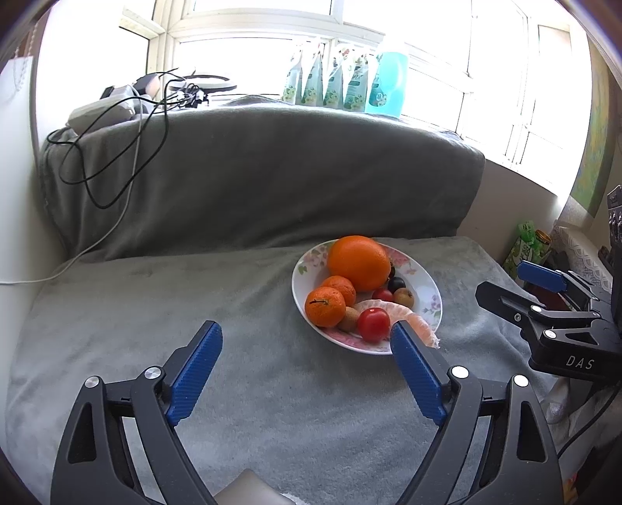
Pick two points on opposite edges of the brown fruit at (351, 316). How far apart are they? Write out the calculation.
Physical size ≈ 2.4 cm
Edge pixels: (344, 331), (355, 309)
Apparent size = √((355 − 344)² + (331 − 309)²) = 25 px
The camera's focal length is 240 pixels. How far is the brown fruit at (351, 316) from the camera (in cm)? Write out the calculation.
Depth = focal length × physical size ÷ apparent size = 240 × 2.4 ÷ 25 = 23.0 cm
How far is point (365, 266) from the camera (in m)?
0.255
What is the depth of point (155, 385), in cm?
6.1
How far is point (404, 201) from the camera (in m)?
0.385
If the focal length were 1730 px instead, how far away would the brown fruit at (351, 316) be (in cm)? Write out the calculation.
Depth = focal length × physical size ÷ apparent size = 1730 × 2.4 ÷ 25 = 166.1 cm
